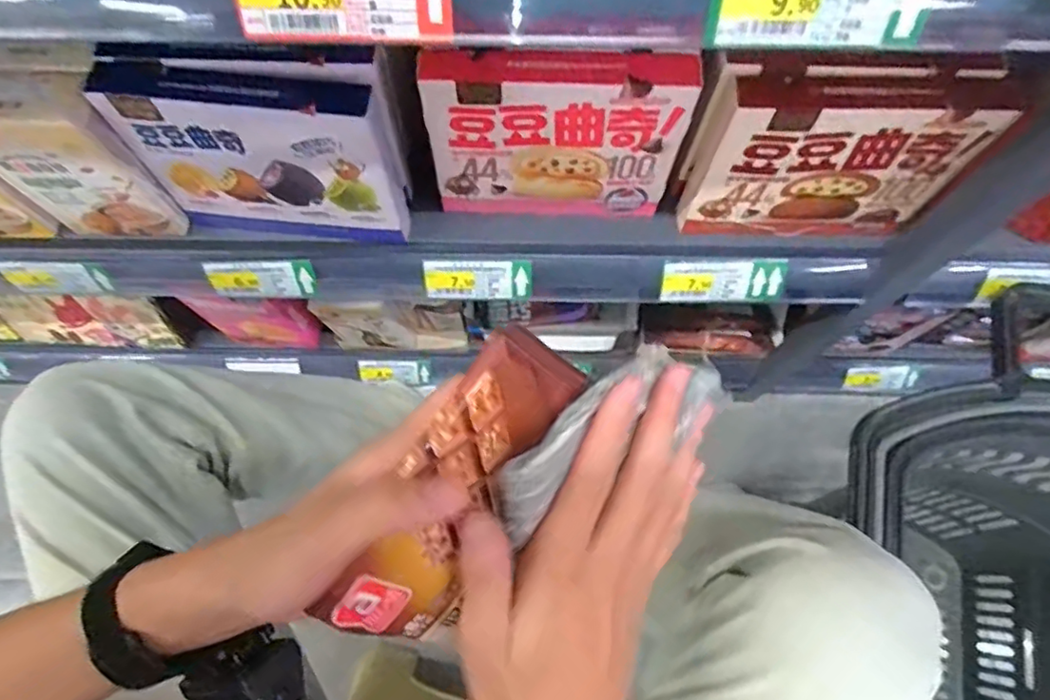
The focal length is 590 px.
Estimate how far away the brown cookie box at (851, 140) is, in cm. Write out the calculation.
Edge pixels: (694, 142), (998, 140)
Physical size: about 22.8 cm
Apparent size = sqrt((998 - 694)^2 + (142 - 140)^2) = 304 px
Distance = focal length * physical size / apparent size = 590 * 22.8 / 304 = 44.2 cm
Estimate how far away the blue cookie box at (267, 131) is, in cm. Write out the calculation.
Edge pixels: (91, 104), (390, 108)
Physical size: about 22.5 cm
Apparent size = sqrt((390 - 91)^2 + (108 - 104)^2) = 299 px
Distance = focal length * physical size / apparent size = 590 * 22.5 / 299 = 44.4 cm
